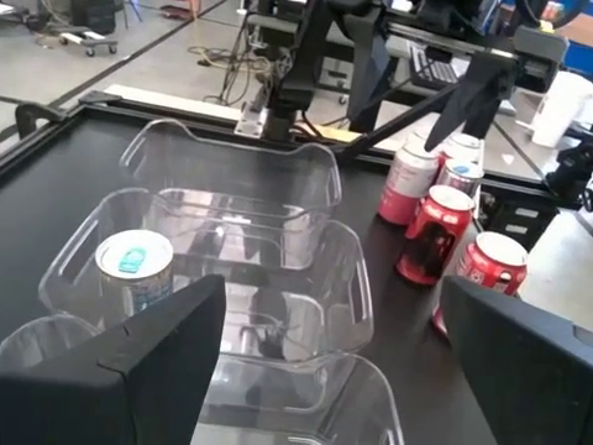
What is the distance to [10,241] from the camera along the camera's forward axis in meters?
0.461

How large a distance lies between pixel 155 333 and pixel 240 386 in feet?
1.000

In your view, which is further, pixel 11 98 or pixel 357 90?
pixel 11 98

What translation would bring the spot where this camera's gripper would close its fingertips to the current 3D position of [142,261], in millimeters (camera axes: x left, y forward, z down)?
(117, 166, 7)

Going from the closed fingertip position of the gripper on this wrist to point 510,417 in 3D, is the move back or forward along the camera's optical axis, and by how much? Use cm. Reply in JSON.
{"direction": "back", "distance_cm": 3.1}

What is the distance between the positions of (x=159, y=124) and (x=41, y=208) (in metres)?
0.187

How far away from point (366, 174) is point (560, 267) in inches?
69.32

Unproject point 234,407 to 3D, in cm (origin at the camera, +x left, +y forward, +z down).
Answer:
(5.3, 33.9, 15.7)

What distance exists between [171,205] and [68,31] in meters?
4.204

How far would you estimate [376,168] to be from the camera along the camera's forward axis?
0.783 metres

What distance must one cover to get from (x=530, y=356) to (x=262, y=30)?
123.1 centimetres

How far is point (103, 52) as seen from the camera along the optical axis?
3802 millimetres

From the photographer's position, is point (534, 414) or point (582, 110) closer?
point (534, 414)

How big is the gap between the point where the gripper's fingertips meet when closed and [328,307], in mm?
354

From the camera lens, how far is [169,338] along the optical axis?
2.78 inches

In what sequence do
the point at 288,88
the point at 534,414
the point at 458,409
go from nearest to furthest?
the point at 534,414 → the point at 458,409 → the point at 288,88

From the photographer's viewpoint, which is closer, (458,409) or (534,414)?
(534,414)

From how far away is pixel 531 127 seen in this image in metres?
3.749

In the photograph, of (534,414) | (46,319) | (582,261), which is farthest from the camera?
(582,261)

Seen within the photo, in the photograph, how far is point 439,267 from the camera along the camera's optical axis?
50.3cm

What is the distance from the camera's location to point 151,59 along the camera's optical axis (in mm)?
3730

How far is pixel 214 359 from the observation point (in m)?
0.097

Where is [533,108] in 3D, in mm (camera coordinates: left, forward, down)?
(-2303, 3851, -1112)

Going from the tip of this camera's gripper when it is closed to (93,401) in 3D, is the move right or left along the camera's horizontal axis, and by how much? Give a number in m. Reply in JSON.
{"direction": "left", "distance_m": 0.036}

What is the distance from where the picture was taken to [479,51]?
11.00 inches

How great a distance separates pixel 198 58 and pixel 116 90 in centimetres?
344.1

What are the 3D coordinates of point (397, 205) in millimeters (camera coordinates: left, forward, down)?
(-155, 615, -25)
